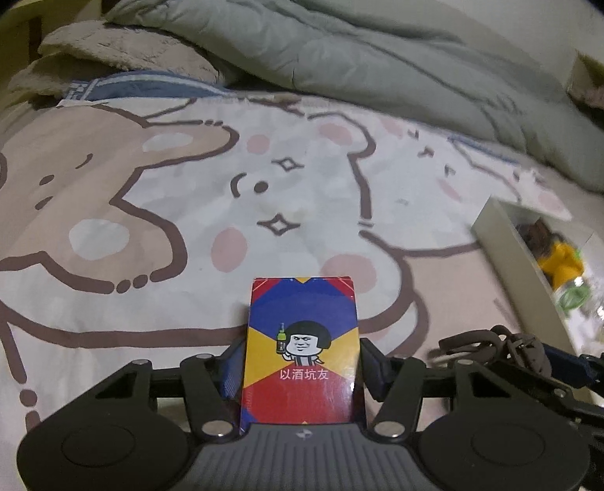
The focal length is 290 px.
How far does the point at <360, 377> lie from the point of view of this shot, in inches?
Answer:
5 in
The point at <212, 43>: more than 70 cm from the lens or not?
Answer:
no
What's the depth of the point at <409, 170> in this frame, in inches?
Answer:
14 in
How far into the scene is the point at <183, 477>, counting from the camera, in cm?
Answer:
4 cm
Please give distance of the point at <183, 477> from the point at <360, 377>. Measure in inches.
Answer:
4 in
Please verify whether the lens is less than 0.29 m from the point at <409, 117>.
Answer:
no
